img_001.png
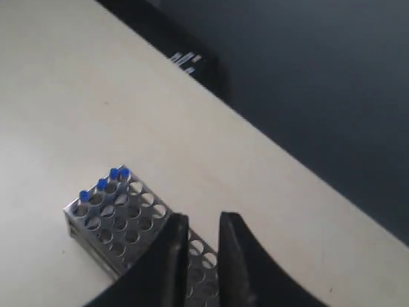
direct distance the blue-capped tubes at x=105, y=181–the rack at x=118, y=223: 66 millimetres
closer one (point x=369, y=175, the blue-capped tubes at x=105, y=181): the blue-capped tubes at x=105, y=181
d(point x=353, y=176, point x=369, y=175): 51 millimetres
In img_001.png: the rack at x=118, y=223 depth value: 535 millimetres
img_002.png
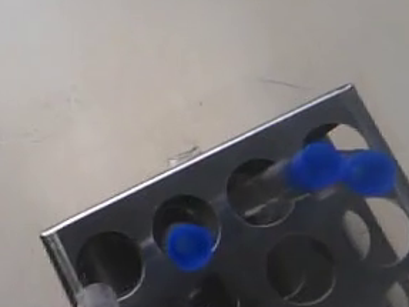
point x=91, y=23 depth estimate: 312 millimetres
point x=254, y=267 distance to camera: 212 millimetres
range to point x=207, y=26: 317 millimetres
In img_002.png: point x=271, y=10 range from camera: 322 millimetres
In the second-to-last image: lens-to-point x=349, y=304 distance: 627 millimetres
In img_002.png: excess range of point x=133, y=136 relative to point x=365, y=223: 83 millimetres
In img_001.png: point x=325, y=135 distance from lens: 1050 millimetres
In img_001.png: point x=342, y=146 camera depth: 1024 millimetres
